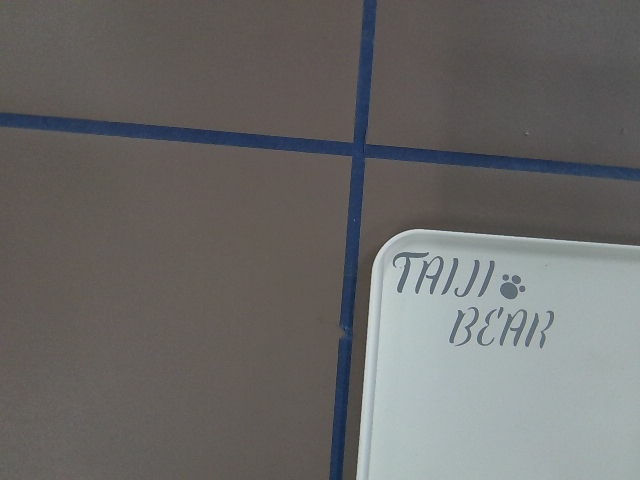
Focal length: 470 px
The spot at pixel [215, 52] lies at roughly 333 mm from the camera.
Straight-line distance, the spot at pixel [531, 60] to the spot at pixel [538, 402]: 262 mm.
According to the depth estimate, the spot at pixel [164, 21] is 329 mm from the camera.
